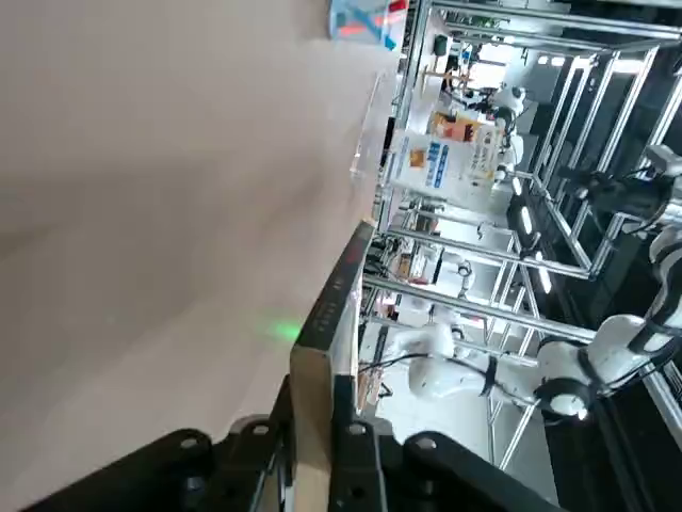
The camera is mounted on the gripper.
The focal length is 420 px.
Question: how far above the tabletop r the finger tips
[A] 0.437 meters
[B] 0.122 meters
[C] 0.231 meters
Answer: [C] 0.231 meters

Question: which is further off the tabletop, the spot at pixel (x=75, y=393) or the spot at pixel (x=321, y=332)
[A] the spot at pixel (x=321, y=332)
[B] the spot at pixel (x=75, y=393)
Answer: [A] the spot at pixel (x=321, y=332)

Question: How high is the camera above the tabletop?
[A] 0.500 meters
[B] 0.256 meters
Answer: [B] 0.256 meters

